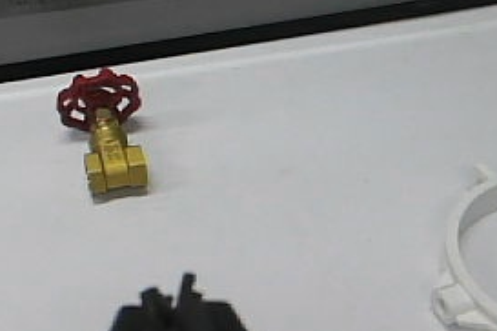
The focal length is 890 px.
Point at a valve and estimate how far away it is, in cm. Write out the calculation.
Position in the image: (97, 106)
Endpoints: (92, 76), (117, 188)
Apparent size = √((117 − 92)² + (188 − 76)²) = 115 px
True size ≈ 7.1 cm
Depth = focal length × true size ÷ apparent size = 890 × 7.1 ÷ 115 = 54.9 cm
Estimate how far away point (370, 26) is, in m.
0.647
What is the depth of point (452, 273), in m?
0.447
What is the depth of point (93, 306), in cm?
45.8
